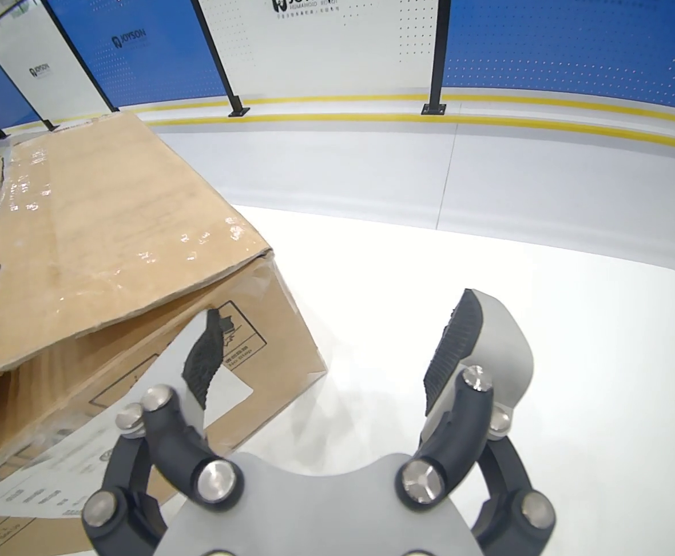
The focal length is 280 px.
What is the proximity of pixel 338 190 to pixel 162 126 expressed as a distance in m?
1.881

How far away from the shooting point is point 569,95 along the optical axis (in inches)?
59.63

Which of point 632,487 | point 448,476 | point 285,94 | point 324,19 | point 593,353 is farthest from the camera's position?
point 285,94

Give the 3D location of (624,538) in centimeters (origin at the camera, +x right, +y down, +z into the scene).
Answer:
(18.8, 17.0, 15.5)

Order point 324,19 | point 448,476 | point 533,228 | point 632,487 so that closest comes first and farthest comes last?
point 448,476 → point 632,487 → point 533,228 → point 324,19

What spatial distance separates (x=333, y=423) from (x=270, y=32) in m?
2.269

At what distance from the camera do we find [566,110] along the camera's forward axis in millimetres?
1489

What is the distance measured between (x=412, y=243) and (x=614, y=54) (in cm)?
193.1

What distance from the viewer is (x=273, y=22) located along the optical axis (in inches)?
65.05

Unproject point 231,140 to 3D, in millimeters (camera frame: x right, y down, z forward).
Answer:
(-717, -909, 1866)

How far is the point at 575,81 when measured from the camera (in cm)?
140.8

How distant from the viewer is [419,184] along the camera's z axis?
1.315 m

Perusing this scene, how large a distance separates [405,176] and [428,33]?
0.885m

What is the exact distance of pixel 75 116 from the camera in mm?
2635

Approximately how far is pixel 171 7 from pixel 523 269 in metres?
2.560

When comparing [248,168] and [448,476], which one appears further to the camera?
[248,168]

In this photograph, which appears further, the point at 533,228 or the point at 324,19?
the point at 324,19

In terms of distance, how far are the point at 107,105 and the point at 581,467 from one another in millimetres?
3601

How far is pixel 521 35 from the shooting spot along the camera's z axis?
4.389ft

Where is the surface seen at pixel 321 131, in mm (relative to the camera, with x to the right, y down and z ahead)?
(-103, -910, 1756)

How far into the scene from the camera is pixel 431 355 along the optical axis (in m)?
0.248

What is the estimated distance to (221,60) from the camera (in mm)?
1914

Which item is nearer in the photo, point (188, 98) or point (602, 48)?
point (602, 48)
